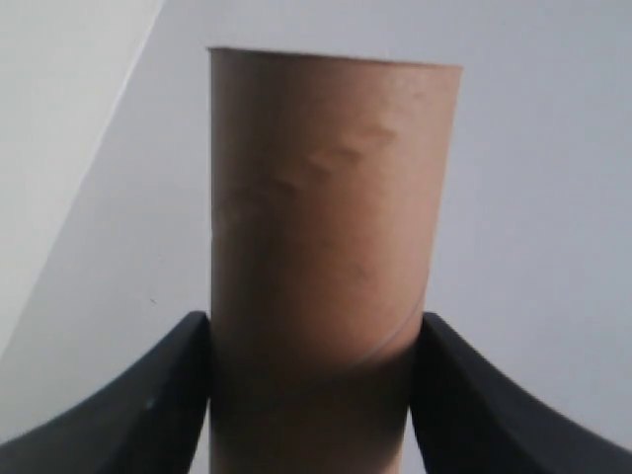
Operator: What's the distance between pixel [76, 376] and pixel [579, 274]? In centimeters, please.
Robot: Roughly 62.6 cm
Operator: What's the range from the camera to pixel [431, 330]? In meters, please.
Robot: Roughly 0.107 m
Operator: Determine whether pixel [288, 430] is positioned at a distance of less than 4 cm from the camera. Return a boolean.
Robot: False
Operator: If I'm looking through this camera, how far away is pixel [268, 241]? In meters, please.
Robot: Roughly 0.087 m
